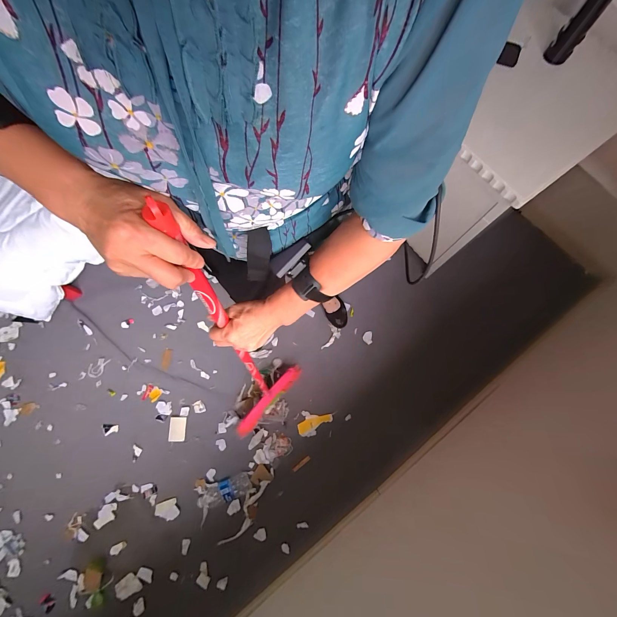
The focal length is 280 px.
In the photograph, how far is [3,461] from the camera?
1.145m

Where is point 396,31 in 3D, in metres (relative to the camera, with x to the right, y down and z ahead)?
(0.048, -0.151, 0.152)

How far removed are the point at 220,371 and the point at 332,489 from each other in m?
0.675

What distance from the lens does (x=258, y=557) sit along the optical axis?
3.514 ft

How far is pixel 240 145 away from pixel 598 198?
1.641 m

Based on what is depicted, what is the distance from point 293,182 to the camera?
0.217 meters

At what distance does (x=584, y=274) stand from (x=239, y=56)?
1633 mm

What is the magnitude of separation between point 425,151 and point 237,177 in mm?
152

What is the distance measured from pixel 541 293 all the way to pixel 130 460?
1.972 meters

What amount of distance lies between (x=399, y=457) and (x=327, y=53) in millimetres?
1309

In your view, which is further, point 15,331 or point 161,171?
point 15,331

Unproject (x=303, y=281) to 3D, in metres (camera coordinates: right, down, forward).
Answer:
(-0.007, -0.038, 0.398)

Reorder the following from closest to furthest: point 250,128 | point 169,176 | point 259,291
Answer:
point 250,128 → point 169,176 → point 259,291

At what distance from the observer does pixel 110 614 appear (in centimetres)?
103.2

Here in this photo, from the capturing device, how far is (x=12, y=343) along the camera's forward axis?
1.247 metres

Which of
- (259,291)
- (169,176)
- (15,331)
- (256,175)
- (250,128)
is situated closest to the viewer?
(250,128)

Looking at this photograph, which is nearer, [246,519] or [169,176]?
[169,176]

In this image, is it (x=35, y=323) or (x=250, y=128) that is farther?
(x=35, y=323)

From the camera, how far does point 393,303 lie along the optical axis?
1390 mm

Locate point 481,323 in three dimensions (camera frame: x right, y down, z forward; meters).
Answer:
(0.849, 0.073, 1.371)

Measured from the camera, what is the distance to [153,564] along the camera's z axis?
1.075 m

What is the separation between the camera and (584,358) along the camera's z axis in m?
1.059

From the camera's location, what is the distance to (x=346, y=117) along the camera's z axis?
0.608 ft
